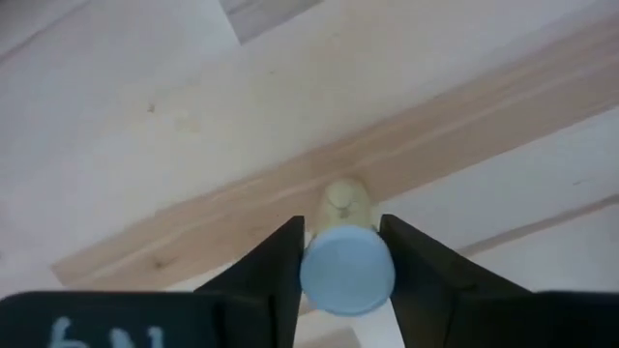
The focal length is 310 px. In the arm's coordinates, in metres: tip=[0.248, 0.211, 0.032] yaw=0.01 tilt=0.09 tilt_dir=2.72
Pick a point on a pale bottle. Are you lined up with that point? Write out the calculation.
Pale bottle: at (345, 261)
Going straight down, the gripper lands at: (342, 229)
Gap right in the image ~ 0.000 m
Gap up in the image ~ 0.005 m, ignoring height (the point only appears below the landing spot because of the viewpoint)
Image right, in the arm's axes = (cos(yaw), sin(yaw)) = (cos(0.01), sin(0.01)) = (1.000, 0.010)
Image up, in the arm's axes = (-sin(yaw), cos(yaw)) = (-0.010, 1.000)
Move = gap right * image right + gap up * image up = 0.000 * (1.000, 0.010) + 0.005 * (-0.010, 1.000) = (0.000, 0.005) m
Goal = tip + move = (0.248, 0.211) + (0.000, 0.005) = (0.248, 0.216) m
Length of the move = sqrt(0.000**2 + 0.005**2) = 0.005 m
Lined up (within 0.02 m)? 0.005 < 0.02, so yes
